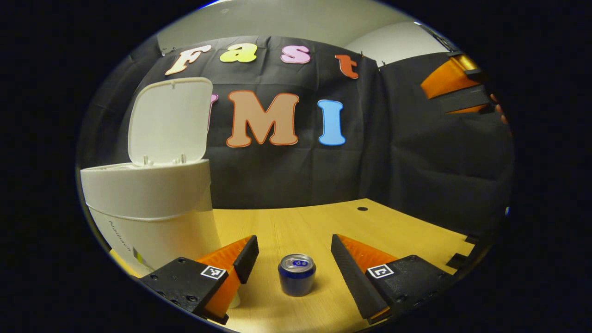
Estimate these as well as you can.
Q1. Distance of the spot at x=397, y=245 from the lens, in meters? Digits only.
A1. 0.311

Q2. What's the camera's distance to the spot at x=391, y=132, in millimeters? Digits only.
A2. 715

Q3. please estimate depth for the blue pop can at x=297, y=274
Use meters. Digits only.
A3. 0.164

